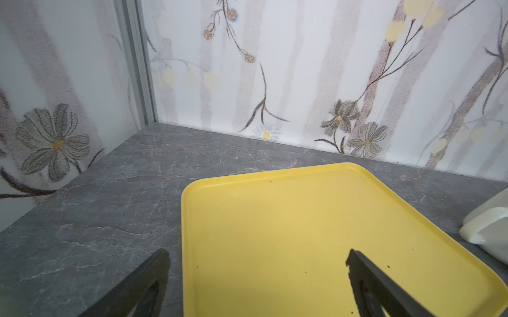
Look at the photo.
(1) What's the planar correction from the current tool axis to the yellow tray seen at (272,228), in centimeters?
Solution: 2.0 cm right / 10.7 cm down
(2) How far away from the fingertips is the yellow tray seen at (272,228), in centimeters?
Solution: About 16.1 cm
